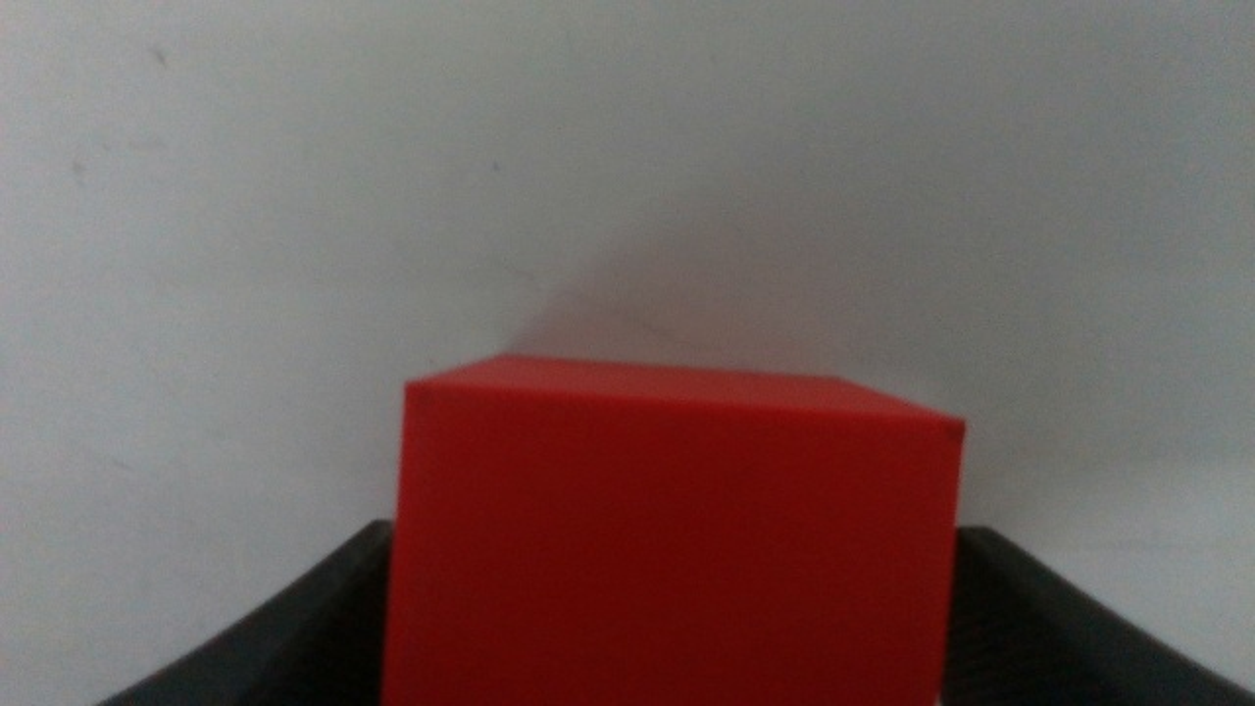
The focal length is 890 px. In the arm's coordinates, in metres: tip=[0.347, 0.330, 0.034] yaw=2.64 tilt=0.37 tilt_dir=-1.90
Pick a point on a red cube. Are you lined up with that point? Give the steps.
Red cube: pixel (675, 530)
Going straight down, the gripper lands at: (677, 587)
Offset right in the picture ≈ 0.000 m
Offset up in the picture ≈ 0.013 m
Picture right, in the arm's axes = (cos(yaw), sin(yaw)) = (cos(2.64), sin(2.64)) = (-0.877, 0.481)
Picture up, in the arm's axes = (-sin(yaw), cos(yaw)) = (-0.481, -0.877)
Move = offset right * picture right + offset up * picture up = 0.000 * (-0.877, 0.481) + 0.013 * (-0.481, -0.877) = (-0.006, -0.011) m
Goal = tip + move = (0.347, 0.330) + (-0.006, -0.011) = (0.341, 0.319) m
Distance to move = sqrt((-0.006)^2 + (-0.011)^2) = 0.013 m
Lined up (within 0.02 m)? 0.013 < 0.02, so yes
